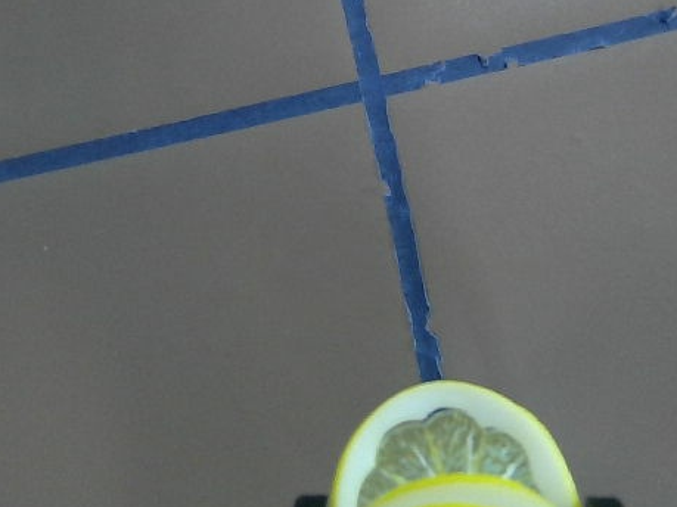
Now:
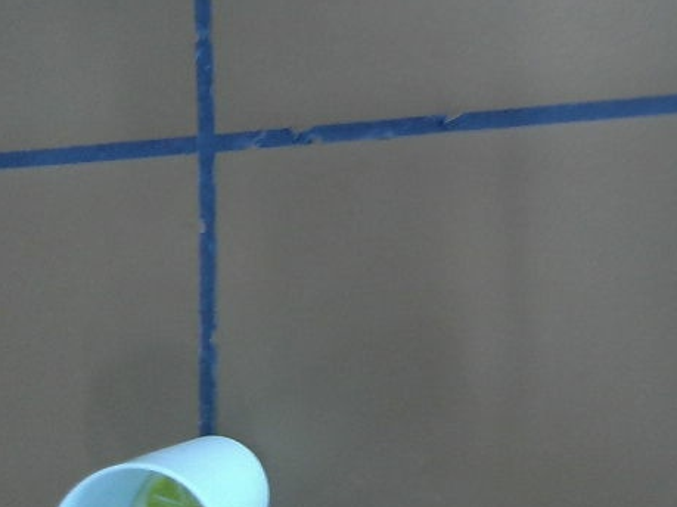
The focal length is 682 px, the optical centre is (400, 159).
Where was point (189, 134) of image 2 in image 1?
[348, 80]
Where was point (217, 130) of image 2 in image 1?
[383, 70]
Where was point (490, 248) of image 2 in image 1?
out of view
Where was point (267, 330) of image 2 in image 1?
[498, 304]
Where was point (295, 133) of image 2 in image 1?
[484, 59]
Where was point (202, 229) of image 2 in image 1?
[388, 191]
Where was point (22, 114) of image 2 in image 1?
[122, 88]
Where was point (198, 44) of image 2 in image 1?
out of view
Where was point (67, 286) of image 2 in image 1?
[218, 294]
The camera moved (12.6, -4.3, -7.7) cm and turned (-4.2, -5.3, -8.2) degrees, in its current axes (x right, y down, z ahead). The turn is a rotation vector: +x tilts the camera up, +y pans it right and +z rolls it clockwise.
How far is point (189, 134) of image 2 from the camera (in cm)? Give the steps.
Match in image 1: (348, 80)
Lens distortion: small
With the camera's turn undone = (348, 80) rotated by (4.2, 5.3, 8.2) degrees = (426, 27)
Disparity in x = 426 - 189 = 237 px
Pixels from centre = 426 - 400 = 26 px
Depth = (focal length × move right - pixels from centre × move ahead) / disparity = (682 × 12.6 - 26 × (-7.7)) / 237 = (8593.2 - (-200.2)) / 237 = 8793.4 / 237 = 37.1 cm
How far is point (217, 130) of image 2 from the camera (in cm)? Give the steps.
Match in image 1: (383, 70)
Lens distortion: small
With the camera's turn undone = (383, 70) rotated by (4.2, 5.3, 8.2) degrees = (463, 21)
Disparity in x = 463 - 217 = 246 px
Pixels from centre = 463 - 400 = 63 px
Depth = (focal length × move right - pixels from centre × move ahead) / disparity = (682 × 12.6 - 63 × (-7.7)) / 246 = (8593.2 - (-485.1)) / 246 = 9078.3 / 246 = 36.9 cm
